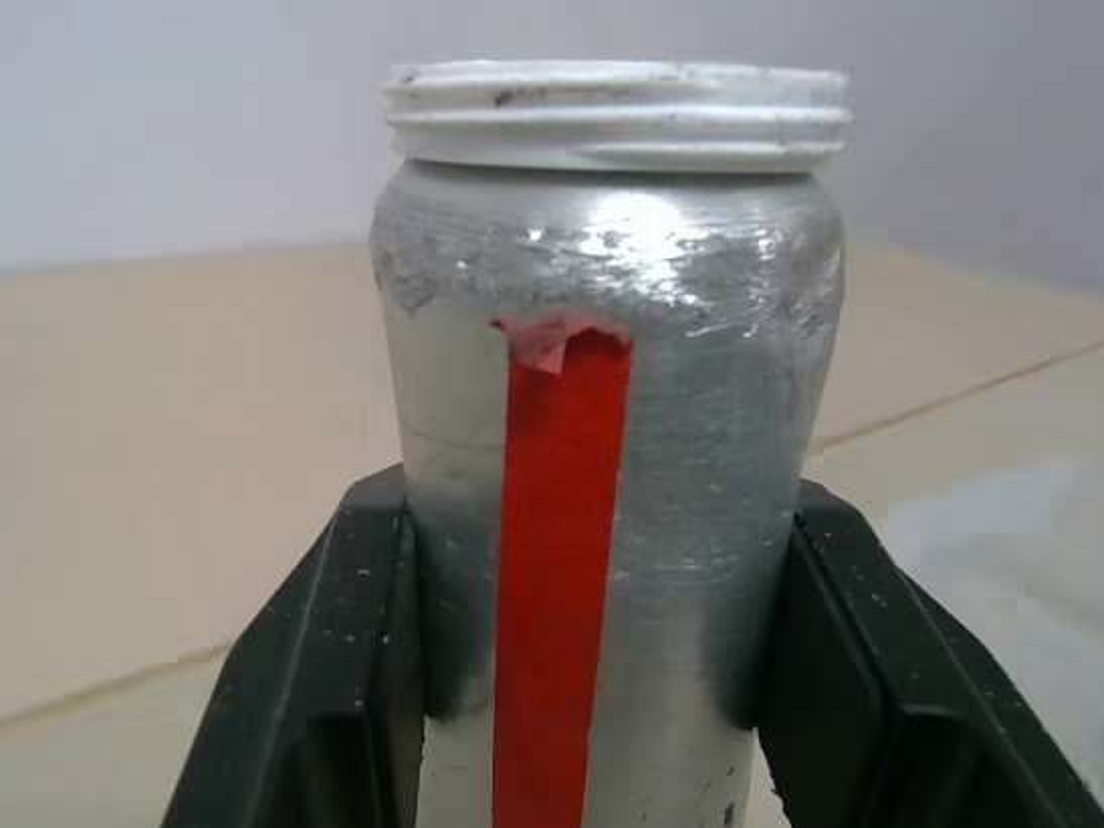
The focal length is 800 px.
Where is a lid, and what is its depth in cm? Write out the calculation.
Pixel: (705, 118)
Edge pixels: (390, 110), (848, 120)
Size in pixels = √((848 - 390)² + (120 - 110)²) = 458 px
Real size ≈ 3.7 cm
Depth = focal length × real size / size in pixels = 800 × 3.7 / 458 = 6.5 cm
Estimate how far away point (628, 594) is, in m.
0.067
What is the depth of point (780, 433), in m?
0.067
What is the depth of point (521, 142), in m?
0.061
